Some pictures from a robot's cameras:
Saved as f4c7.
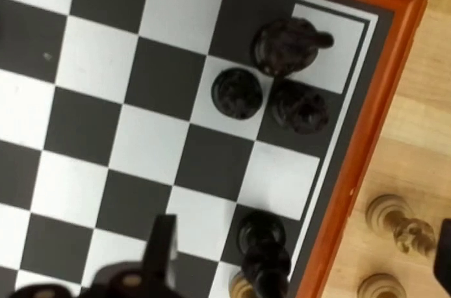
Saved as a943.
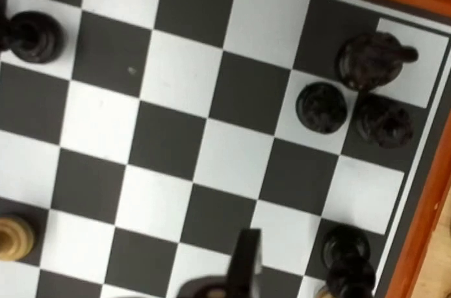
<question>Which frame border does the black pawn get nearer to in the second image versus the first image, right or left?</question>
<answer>Right.</answer>
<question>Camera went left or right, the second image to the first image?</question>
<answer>Right.</answer>
